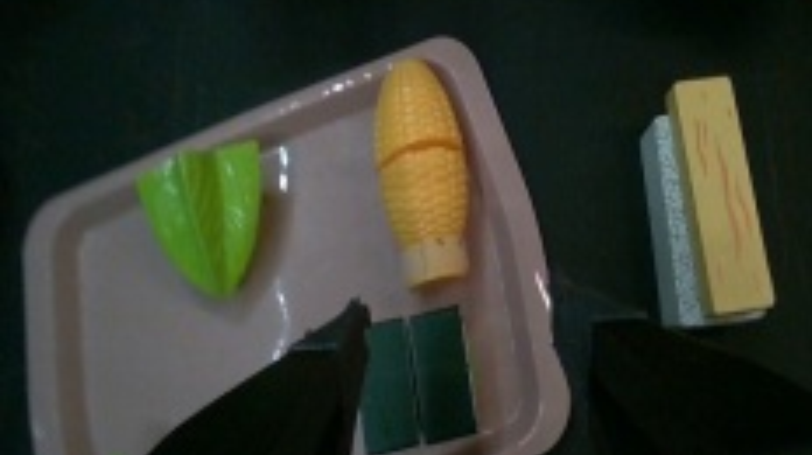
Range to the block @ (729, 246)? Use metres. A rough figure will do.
about 0.23 m
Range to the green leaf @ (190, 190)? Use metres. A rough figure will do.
about 0.23 m
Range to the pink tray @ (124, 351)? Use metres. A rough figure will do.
about 0.25 m
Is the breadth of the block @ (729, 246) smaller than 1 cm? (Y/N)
N
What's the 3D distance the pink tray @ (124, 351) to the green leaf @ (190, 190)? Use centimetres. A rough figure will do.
about 7 cm
